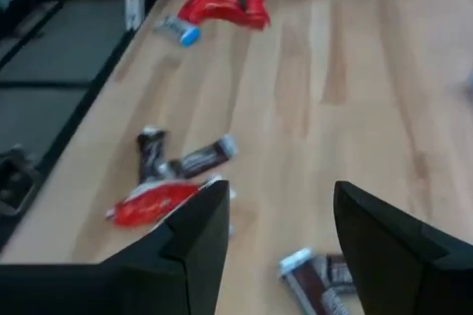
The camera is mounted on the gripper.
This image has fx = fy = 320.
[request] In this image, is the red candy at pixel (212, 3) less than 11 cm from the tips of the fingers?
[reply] no
